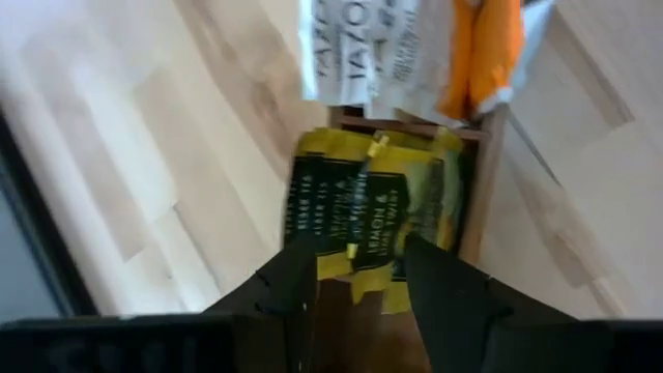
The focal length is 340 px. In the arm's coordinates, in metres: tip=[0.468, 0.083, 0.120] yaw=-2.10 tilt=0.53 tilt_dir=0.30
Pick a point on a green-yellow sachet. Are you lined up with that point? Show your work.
Green-yellow sachet: at (373, 211)
Spot straight below the gripper: (383, 239)
Offset right in the image ~ -0.003 m
Offset up in the image ~ 0.011 m
Image right, in the arm's axes = (cos(yaw), sin(yaw)) = (cos(-2.10), sin(-2.10)) = (-0.505, -0.863)
Image up, in the arm's axes = (-sin(yaw), cos(yaw)) = (0.863, -0.505)
Move = offset right * image right + offset up * image up = -0.003 * (-0.505, -0.863) + 0.011 * (0.863, -0.505) = (0.011, -0.003) m
New position = tip + move = (0.468, 0.083) + (0.011, -0.003) = (0.479, 0.080) m
Distance to move = sqrt(0.011**2 + (-0.003)**2) = 0.011 m
Lined up (within 0.02 m)? 0.011 < 0.02, so yes
